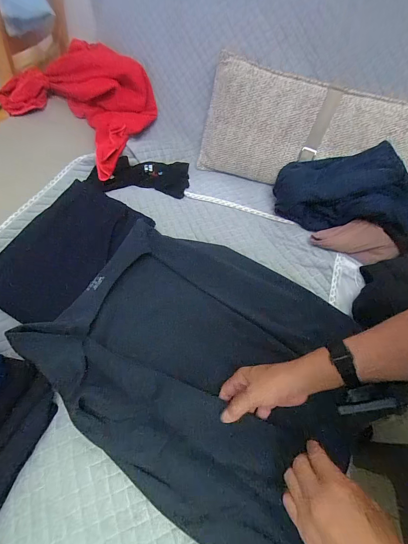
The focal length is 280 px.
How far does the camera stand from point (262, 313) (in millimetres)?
583

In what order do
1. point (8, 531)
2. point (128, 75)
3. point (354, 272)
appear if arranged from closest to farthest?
point (8, 531), point (354, 272), point (128, 75)

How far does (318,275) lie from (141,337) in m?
0.412

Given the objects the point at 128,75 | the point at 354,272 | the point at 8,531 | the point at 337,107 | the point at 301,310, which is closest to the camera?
the point at 8,531

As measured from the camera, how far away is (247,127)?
0.788 m

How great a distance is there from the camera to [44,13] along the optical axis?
86.4 centimetres

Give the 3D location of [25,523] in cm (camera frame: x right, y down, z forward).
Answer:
(-25.7, 36.0, 41.1)

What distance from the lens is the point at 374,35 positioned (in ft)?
2.352

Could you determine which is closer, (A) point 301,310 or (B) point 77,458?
(B) point 77,458

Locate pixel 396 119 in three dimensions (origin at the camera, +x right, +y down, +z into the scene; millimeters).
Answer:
(501, -400, 723)

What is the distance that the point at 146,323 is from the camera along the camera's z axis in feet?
1.870

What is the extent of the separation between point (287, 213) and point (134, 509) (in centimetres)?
67.8

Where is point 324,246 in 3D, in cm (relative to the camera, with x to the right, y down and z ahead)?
(29.1, -6.2, 68.0)

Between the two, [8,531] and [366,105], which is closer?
[8,531]

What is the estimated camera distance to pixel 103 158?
810 mm

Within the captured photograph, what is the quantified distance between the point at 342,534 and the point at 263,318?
0.333 meters

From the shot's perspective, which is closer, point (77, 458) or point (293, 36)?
point (77, 458)

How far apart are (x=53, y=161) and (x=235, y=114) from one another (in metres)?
0.698

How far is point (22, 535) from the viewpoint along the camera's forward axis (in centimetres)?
40.4

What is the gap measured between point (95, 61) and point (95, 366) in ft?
2.967

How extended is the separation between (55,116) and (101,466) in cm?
97.5

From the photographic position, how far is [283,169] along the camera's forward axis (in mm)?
775

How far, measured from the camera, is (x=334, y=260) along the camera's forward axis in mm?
662
